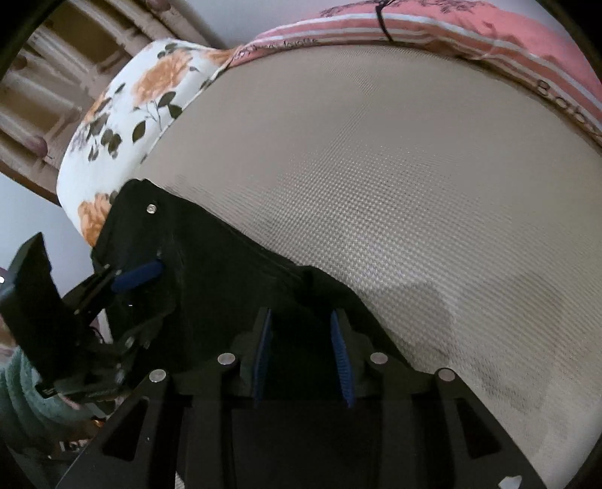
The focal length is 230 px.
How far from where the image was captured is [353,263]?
14.5cm

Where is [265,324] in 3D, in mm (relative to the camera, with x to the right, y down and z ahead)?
(-16, 32, 103)

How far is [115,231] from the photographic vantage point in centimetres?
22.3

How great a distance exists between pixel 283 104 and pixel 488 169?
0.742 ft

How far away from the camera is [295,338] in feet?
0.417

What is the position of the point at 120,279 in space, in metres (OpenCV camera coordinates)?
(-0.170, 0.023, 0.171)

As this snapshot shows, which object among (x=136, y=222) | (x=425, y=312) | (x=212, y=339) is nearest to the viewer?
(x=425, y=312)

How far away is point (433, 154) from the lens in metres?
0.140

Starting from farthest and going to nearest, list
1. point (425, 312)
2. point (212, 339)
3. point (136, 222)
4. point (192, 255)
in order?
point (136, 222) > point (192, 255) > point (212, 339) > point (425, 312)

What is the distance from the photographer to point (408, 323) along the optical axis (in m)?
0.119

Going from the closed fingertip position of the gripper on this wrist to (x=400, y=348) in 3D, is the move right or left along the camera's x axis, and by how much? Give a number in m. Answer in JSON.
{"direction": "right", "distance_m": 0.057}

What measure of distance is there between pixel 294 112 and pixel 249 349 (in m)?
0.234

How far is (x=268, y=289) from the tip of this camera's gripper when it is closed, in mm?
28

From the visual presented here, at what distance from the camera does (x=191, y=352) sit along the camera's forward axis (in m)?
0.149

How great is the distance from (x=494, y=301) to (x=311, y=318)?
0.367 ft

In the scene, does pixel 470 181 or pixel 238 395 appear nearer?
pixel 238 395

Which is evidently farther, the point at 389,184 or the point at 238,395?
the point at 389,184

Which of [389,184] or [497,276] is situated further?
[389,184]

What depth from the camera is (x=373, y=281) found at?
136 millimetres

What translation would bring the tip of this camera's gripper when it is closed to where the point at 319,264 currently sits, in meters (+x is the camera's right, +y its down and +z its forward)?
(0.012, -0.030, 0.026)

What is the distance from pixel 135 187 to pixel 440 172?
0.322 meters

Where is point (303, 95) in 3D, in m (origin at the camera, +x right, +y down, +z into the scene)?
(0.003, -0.185, 0.223)

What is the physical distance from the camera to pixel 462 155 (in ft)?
0.422

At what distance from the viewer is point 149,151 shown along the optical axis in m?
0.403

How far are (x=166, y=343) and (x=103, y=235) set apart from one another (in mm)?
201

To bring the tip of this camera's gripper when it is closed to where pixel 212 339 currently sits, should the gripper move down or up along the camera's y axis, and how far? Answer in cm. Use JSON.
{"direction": "down", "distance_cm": 2.3}

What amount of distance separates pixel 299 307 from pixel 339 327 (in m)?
0.034
